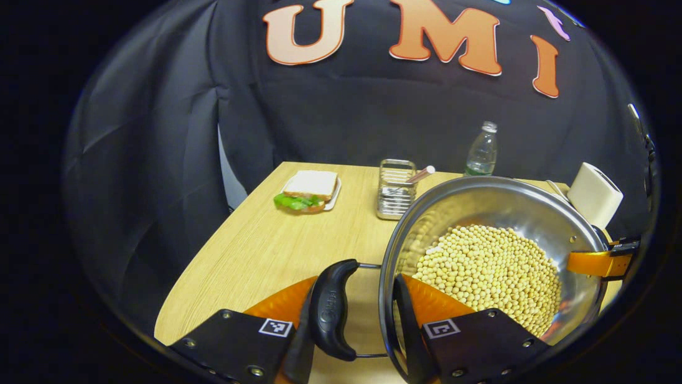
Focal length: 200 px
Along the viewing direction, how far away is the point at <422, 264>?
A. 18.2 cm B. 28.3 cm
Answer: A
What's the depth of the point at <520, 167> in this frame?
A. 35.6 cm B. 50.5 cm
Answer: B
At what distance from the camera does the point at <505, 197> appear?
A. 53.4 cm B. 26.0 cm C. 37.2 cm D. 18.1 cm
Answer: D
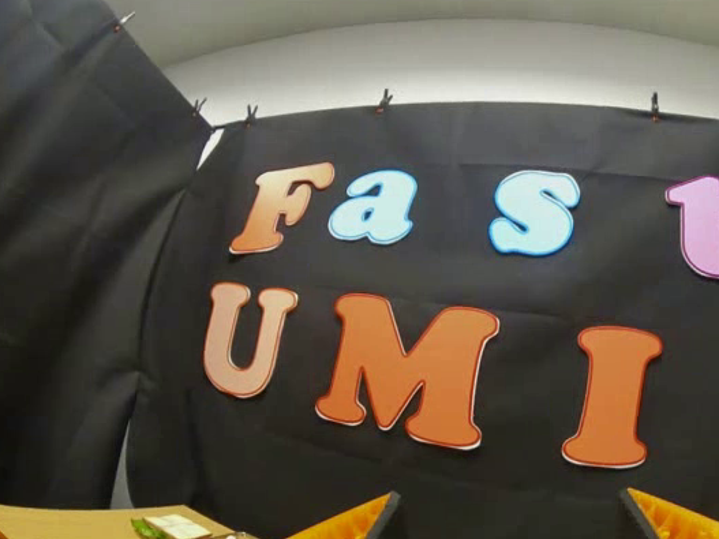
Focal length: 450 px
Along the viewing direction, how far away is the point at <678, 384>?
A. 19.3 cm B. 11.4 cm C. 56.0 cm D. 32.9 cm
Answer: C
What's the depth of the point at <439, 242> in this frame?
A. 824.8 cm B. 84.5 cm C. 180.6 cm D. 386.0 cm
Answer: B
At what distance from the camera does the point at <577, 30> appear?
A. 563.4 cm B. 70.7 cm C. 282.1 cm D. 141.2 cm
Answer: D
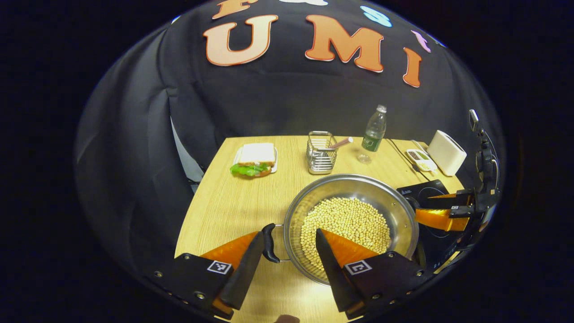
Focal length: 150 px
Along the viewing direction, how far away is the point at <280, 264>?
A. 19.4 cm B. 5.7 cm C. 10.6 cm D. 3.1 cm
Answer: A
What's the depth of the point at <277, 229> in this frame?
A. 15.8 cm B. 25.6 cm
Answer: B
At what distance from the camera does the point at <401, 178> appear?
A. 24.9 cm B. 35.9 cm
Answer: B
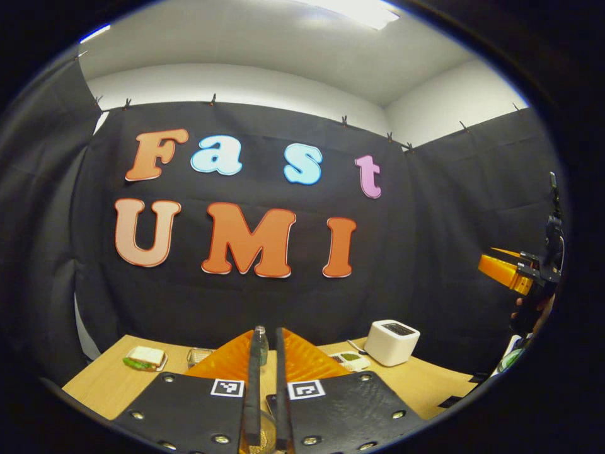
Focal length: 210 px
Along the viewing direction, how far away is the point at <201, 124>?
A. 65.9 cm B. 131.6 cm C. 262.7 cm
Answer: A
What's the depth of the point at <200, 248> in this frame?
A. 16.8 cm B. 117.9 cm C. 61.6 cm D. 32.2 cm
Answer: C
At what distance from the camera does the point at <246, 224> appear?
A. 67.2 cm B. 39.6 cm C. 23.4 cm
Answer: A
